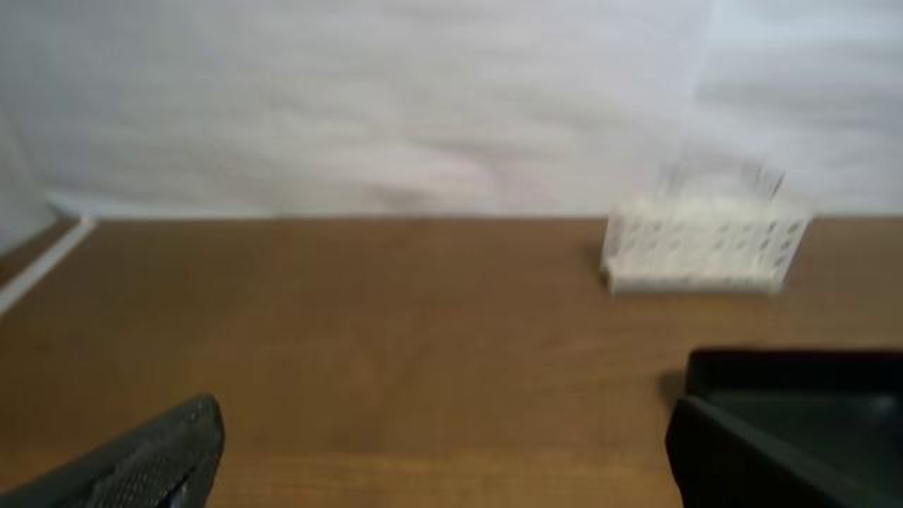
to line up with the gripper, the tray at x=804, y=388 should go in the frame to the left.
The gripper is, relative to the rack at x=704, y=243 in this image, on the left.
The vertical direction in the picture that takes the tray at x=804, y=388 to the rack at x=704, y=243 is up.
